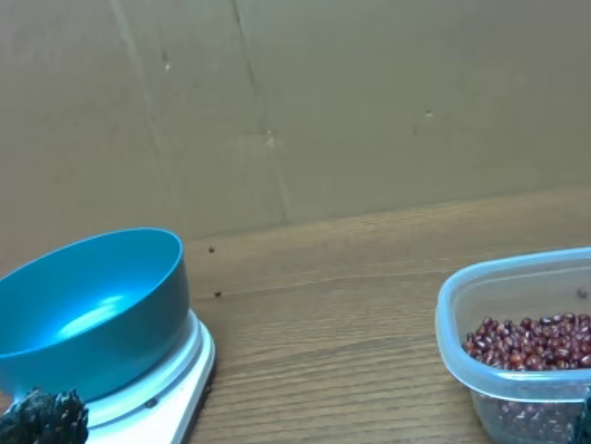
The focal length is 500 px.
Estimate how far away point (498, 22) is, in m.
0.520
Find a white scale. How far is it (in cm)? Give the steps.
Pixel: (141, 418)
Edges: (96, 400), (184, 438)
Size in the image = √((184 - 96)² + (438 - 400)²) = 96 px
Physical size ≈ 6.7 cm
Depth = focal length · physical size / size in the image = 500 · 6.7 / 96 = 34.9 cm
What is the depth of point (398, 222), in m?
0.588
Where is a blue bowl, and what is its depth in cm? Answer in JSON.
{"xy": [76, 348], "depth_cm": 30.7}
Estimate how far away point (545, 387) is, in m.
0.236
